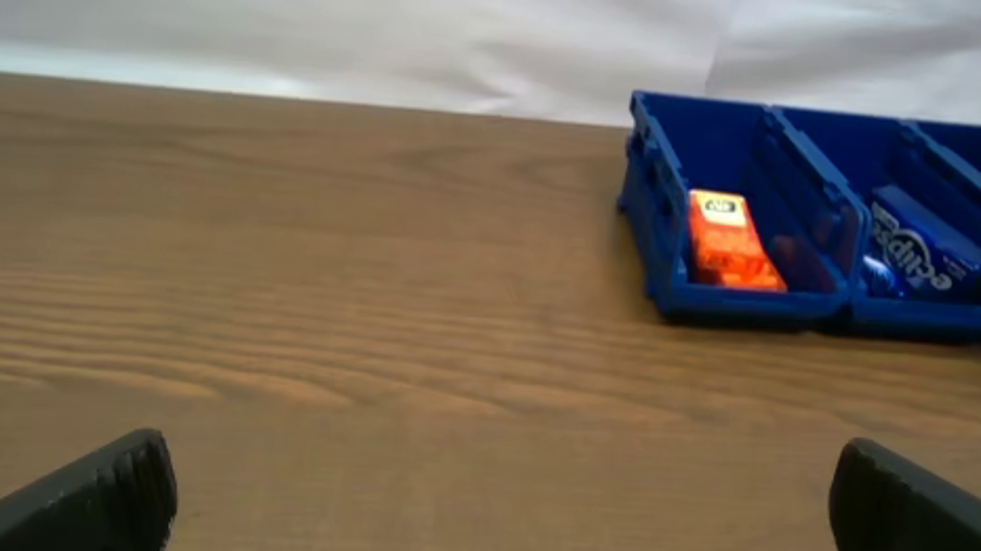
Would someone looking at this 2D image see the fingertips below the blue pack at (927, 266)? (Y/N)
Y.
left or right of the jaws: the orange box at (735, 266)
The orange box at (735, 266)? right.
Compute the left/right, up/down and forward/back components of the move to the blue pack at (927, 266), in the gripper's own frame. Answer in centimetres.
Measured from the fingertips in the gripper's own frame, the blue pack at (927, 266) lies 24.1 centimetres right, 12.6 centimetres down and 29.4 centimetres forward.
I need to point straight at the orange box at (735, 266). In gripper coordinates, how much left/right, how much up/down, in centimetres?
The gripper should go 12.4 centimetres right and 12.0 centimetres down.
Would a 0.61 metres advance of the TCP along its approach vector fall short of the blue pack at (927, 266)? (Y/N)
N
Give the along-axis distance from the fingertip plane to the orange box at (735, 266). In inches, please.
10.9 inches in the pointing direction.
